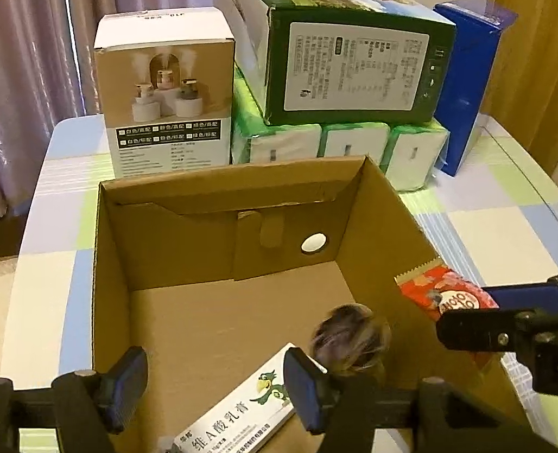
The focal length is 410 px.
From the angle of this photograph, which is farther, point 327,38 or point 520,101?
point 520,101

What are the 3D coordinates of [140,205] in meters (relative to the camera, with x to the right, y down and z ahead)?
(-0.104, -0.017, 0.294)

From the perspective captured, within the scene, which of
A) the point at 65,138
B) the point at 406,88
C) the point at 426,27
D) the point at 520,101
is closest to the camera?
the point at 426,27

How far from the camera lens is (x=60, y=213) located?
0.42 meters

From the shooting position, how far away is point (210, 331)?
345 mm

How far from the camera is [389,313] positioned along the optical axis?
328mm

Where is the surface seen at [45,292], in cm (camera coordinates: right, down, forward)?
(-22.9, 6.3, 34.9)

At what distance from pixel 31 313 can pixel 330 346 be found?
0.28m

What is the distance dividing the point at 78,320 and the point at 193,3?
122.6 cm

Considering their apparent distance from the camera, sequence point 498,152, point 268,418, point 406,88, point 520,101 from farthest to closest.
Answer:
point 520,101 > point 498,152 > point 406,88 > point 268,418

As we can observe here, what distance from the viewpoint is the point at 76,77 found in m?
1.24

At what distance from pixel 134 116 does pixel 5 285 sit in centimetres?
50.9

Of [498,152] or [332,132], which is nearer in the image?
[332,132]

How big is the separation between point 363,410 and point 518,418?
0.17 meters

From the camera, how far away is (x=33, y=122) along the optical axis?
129.9 centimetres

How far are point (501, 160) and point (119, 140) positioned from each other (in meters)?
0.60

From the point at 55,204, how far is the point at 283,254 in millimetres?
280

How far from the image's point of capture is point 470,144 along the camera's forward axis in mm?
563

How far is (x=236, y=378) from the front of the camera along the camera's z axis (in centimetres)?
31.7

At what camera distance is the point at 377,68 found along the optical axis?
1.280 ft

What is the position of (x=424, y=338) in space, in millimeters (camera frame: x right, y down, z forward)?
(109, 80, 277)

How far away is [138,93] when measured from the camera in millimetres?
373

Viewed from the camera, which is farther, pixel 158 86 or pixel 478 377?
pixel 158 86
